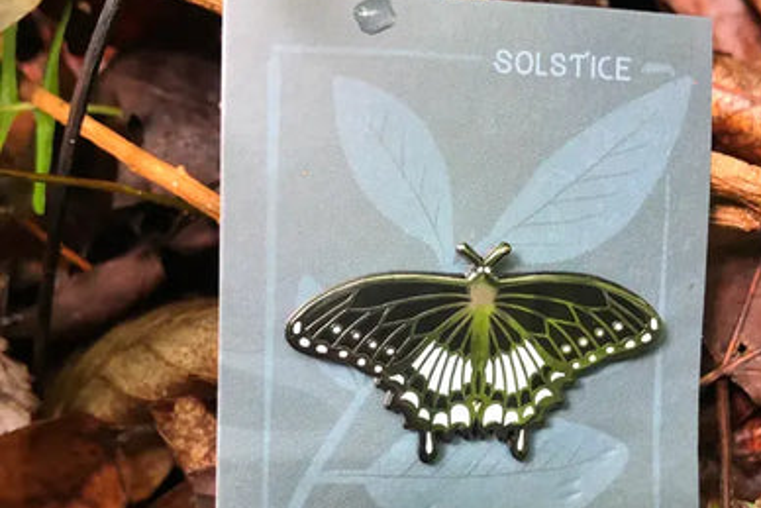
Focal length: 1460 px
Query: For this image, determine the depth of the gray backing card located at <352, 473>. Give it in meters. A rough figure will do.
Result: 0.15 metres
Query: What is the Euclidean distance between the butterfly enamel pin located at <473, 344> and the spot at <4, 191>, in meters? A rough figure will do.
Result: 0.06 metres
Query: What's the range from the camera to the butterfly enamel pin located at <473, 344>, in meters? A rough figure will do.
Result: 0.15 metres
